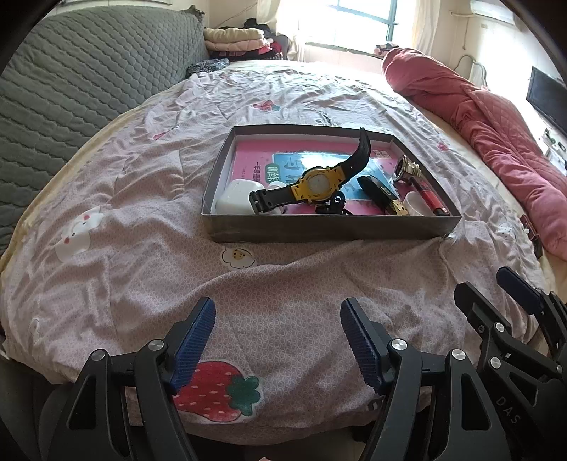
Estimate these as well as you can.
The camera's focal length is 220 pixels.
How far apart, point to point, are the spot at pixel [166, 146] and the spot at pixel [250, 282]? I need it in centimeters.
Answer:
31.3 cm
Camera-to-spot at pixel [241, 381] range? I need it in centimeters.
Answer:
14.1 cm
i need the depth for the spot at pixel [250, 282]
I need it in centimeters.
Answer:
17.8 cm
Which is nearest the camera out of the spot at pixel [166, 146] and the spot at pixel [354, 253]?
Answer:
the spot at pixel [354, 253]
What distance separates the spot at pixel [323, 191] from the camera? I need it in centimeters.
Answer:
23.4 cm
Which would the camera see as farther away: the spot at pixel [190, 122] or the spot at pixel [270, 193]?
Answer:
the spot at pixel [190, 122]
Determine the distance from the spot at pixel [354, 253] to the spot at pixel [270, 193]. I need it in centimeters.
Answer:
10.3 cm
